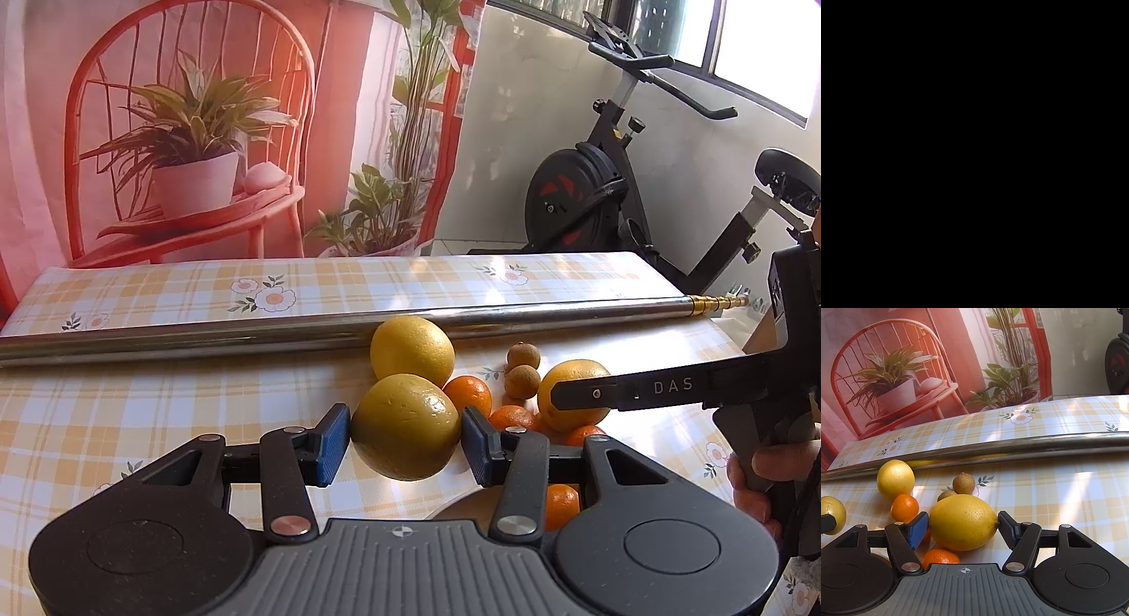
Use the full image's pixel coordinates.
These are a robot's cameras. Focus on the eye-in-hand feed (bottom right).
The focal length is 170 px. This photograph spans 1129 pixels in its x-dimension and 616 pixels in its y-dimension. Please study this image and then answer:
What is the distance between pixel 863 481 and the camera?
0.31m

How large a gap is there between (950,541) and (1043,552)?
81 mm

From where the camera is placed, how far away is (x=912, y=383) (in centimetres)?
54.6

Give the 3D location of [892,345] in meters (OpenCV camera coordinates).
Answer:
(-0.257, -0.387, 0.436)

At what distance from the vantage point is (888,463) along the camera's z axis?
221 millimetres

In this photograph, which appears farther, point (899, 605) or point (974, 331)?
point (974, 331)

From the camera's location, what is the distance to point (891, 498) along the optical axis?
0.21 metres

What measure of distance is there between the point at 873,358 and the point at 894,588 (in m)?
0.62

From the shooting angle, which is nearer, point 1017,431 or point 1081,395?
point 1017,431

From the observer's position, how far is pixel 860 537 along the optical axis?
6.5 cm

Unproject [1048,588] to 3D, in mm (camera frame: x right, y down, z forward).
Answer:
(25, 40, 43)

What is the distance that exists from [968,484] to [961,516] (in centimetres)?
8.0

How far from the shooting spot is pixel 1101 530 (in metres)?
0.13

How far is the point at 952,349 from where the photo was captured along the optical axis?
1.768ft

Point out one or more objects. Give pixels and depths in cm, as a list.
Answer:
- long metal pole (1019, 448): 21.0 cm
- bright yellow lemon (963, 521): 11.9 cm
- checked tablecloth (1078, 497): 16.5 cm
- yellow round fruit (895, 480): 20.9 cm

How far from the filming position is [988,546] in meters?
0.16

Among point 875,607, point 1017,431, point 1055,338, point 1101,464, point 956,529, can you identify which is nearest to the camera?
point 875,607

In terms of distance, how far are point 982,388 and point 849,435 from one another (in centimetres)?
56.3
